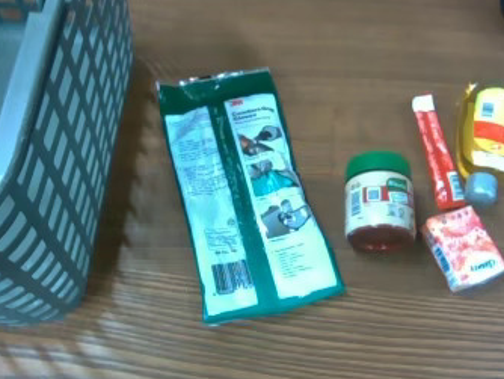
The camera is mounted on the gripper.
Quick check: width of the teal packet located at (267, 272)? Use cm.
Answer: 12cm
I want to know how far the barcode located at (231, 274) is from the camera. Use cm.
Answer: 47cm
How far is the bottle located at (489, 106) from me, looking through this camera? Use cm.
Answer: 54cm
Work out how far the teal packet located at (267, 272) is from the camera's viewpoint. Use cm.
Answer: 48cm
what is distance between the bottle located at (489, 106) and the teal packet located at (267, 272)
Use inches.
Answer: 12in
